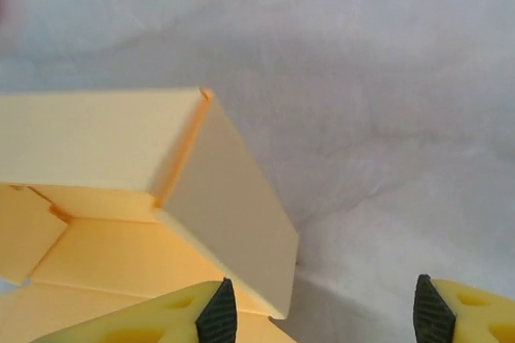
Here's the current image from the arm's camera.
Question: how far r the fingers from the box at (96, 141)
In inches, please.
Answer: 3.1

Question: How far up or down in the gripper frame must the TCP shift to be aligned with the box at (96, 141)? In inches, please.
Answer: up: 0.9

